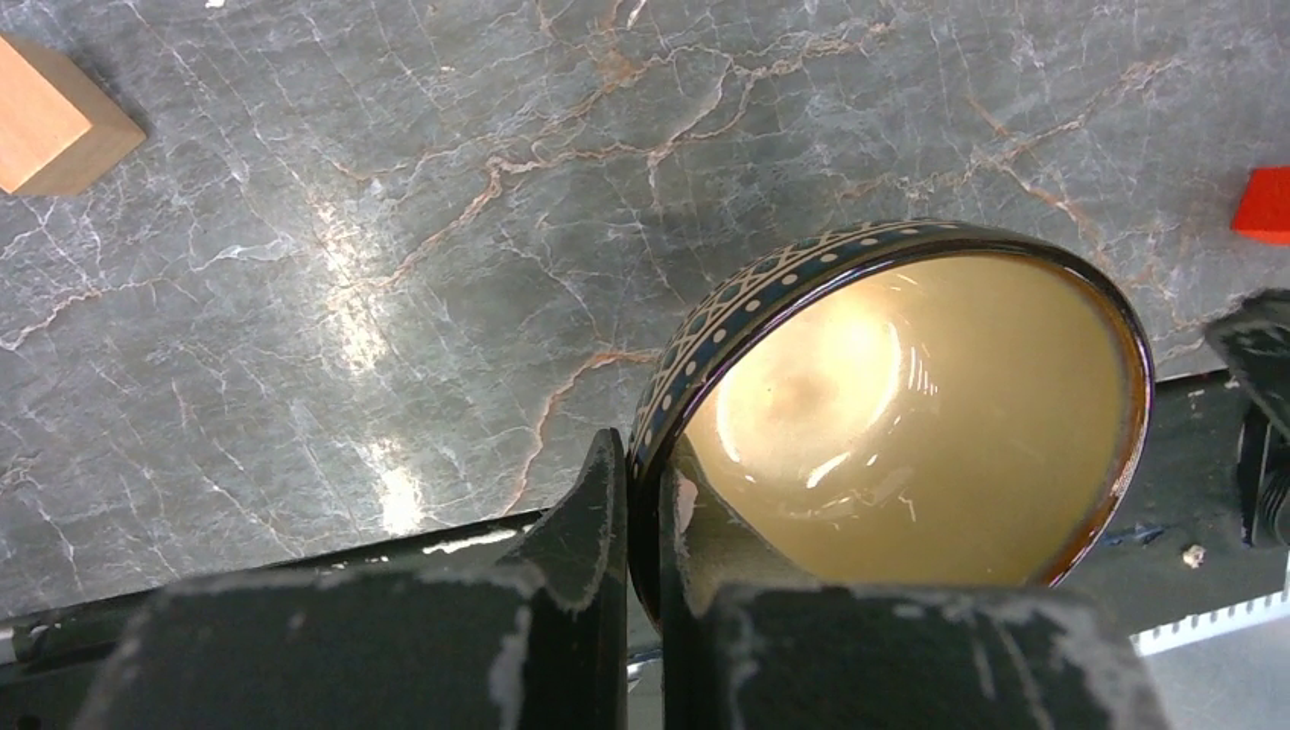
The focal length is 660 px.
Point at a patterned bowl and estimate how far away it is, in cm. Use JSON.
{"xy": [898, 396], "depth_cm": 17.5}
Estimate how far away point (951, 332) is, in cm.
15.8
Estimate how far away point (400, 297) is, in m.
0.196
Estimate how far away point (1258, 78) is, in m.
0.248
